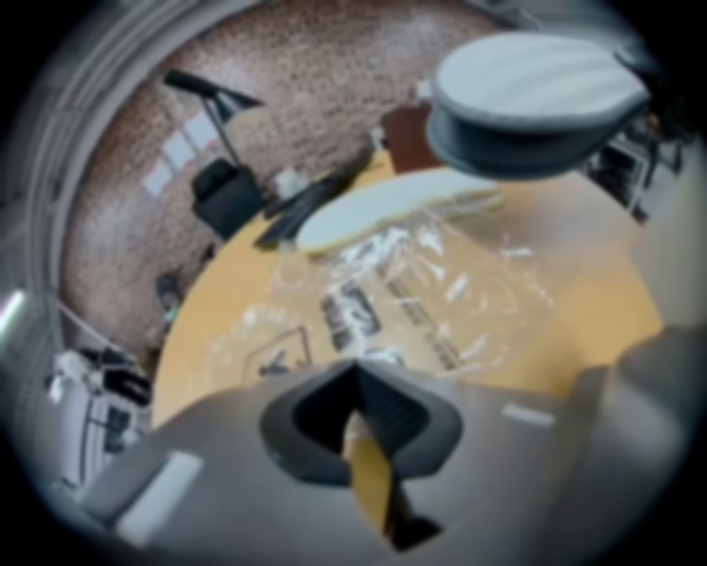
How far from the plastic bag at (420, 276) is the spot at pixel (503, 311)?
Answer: 70 millimeters
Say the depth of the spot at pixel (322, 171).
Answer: 1365 millimeters
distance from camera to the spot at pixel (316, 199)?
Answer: 292 millimeters
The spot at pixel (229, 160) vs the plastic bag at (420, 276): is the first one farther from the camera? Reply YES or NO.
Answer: YES
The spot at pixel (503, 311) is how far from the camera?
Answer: 92 millimeters
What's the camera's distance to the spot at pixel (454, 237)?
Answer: 150 millimeters
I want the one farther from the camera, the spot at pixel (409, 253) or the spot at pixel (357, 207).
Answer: The spot at pixel (357, 207)
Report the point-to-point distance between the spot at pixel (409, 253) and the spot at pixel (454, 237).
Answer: 51 millimeters
